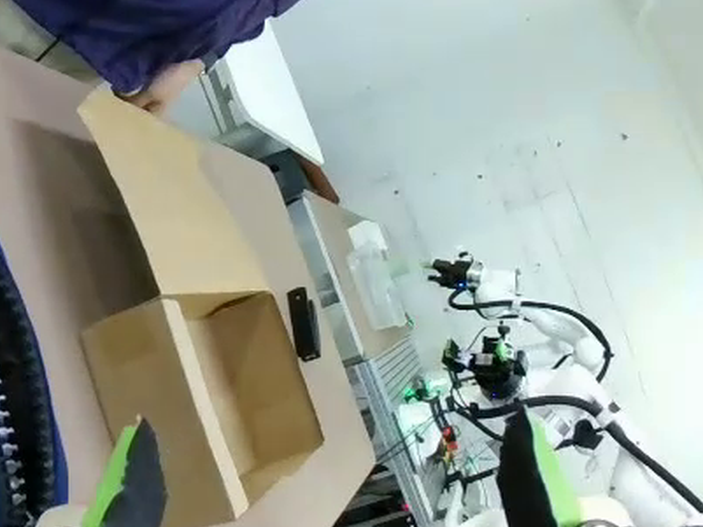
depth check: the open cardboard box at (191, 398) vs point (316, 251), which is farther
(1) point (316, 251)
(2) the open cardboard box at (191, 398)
(1) point (316, 251)
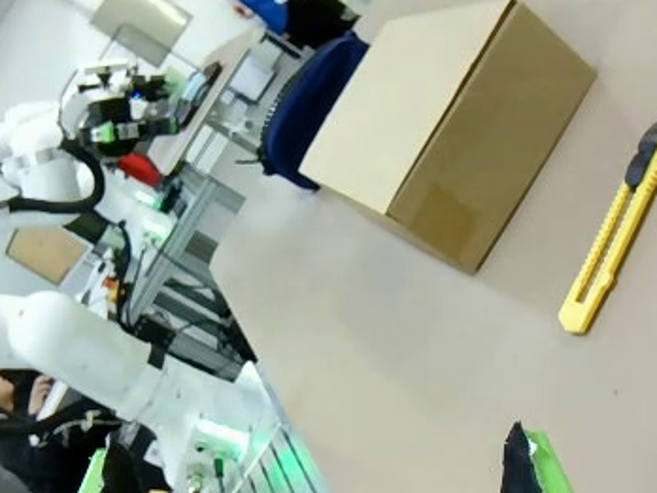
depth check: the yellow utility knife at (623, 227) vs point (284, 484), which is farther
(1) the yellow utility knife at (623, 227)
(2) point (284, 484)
(2) point (284, 484)
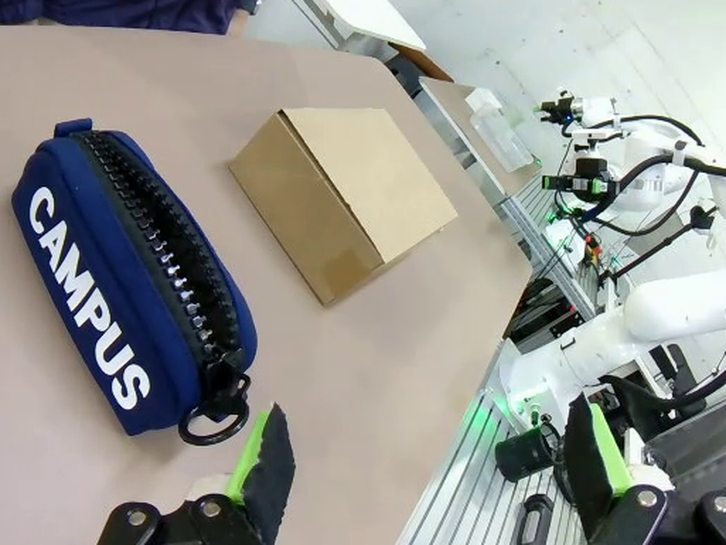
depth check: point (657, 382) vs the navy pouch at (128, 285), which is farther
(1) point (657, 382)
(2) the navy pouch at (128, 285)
(1) point (657, 382)
